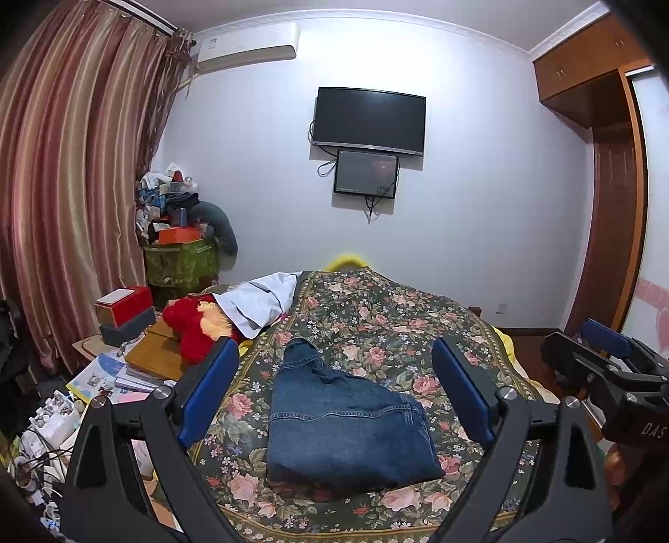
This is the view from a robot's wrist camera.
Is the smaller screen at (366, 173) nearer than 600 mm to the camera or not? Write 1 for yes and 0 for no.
0

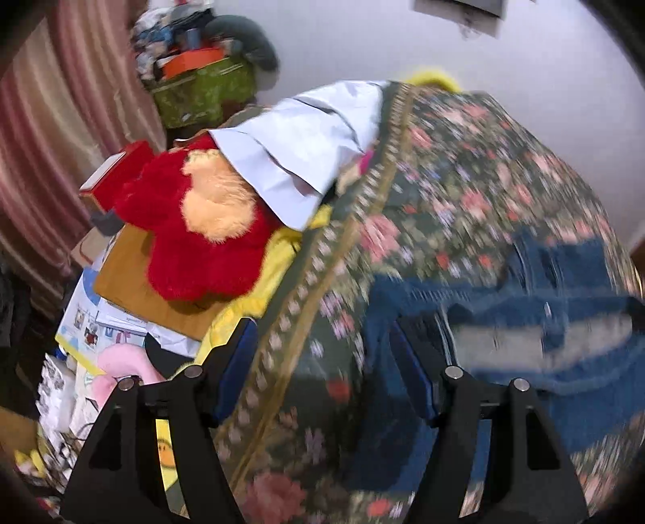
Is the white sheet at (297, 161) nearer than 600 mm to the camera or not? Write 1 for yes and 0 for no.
1

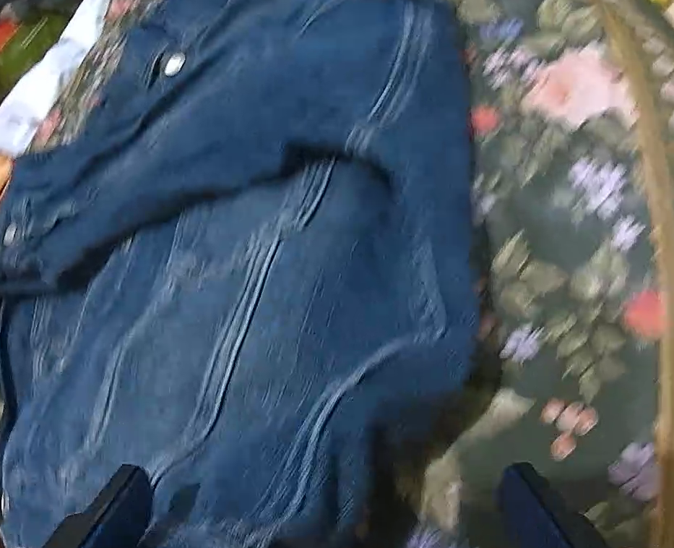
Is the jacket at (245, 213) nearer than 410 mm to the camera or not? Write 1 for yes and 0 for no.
1

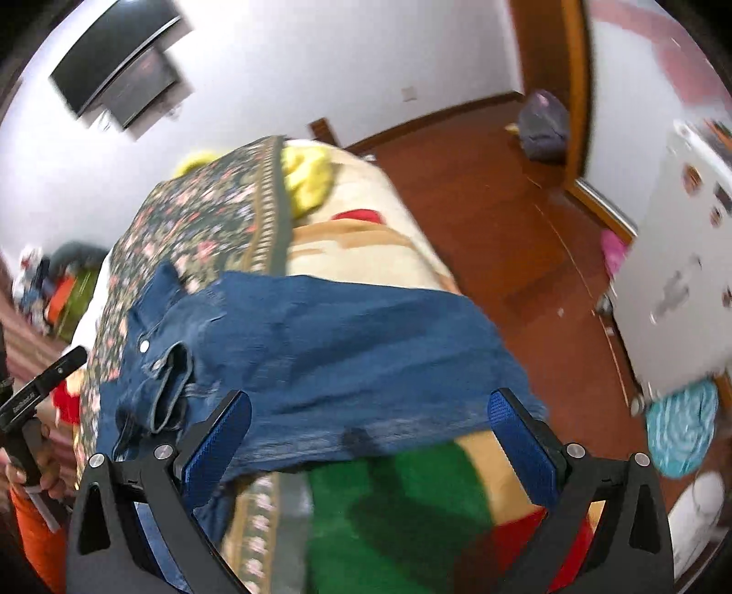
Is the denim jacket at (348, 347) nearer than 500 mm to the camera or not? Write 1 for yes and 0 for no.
1

